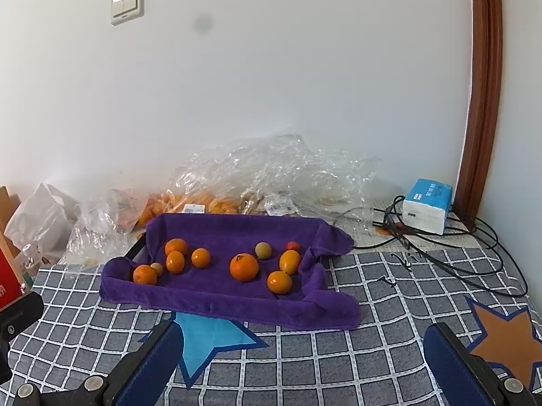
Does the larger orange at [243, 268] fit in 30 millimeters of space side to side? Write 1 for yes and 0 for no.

0

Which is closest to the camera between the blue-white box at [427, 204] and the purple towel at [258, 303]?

purple towel

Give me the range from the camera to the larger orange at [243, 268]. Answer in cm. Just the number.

40.0

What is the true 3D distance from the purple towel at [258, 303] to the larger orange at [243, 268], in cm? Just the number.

7.6

